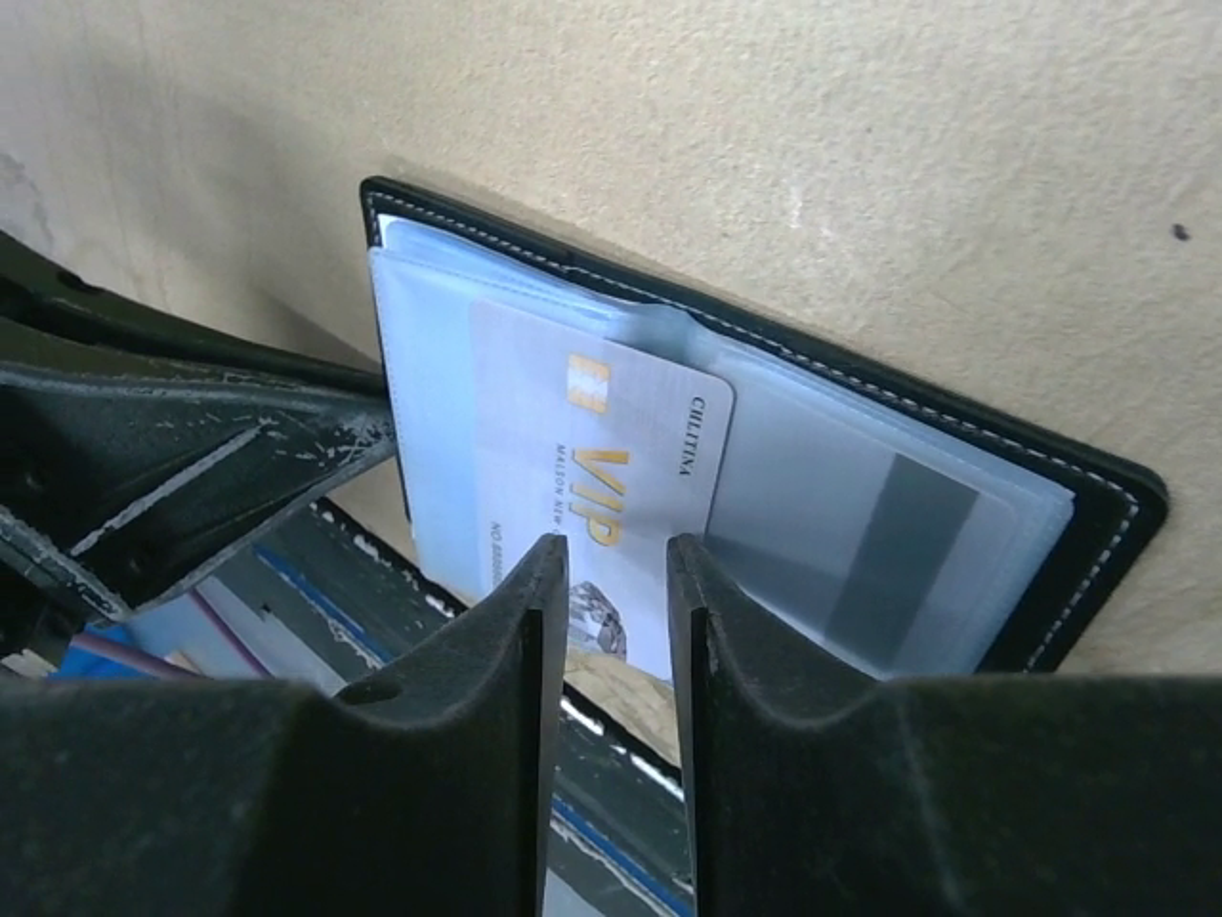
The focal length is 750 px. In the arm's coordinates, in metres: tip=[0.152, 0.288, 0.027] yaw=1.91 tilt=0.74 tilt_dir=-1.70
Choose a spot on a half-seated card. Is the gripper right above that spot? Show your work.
Half-seated card: at (592, 442)
Going straight down, the gripper lands at: (638, 532)
Error right in the picture ≈ -0.009 m
Error up in the picture ≈ 0.019 m
Picture right, in the arm's axes = (cos(yaw), sin(yaw)) = (cos(1.91), sin(1.91)) = (-0.333, 0.943)
Picture up, in the arm's axes = (-sin(yaw), cos(yaw)) = (-0.943, -0.333)
Move = error right × picture right + error up × picture up = -0.009 × (-0.333, 0.943) + 0.019 × (-0.943, -0.333) = (-0.015, -0.015) m
Target = tip + move = (0.152, 0.288) + (-0.015, -0.015) = (0.137, 0.273) m
Distance to move = √((-0.015)² + (-0.015)²) = 0.021 m
Lined up (within 0.02 m)? 0.021 ≥ 0.02, so no
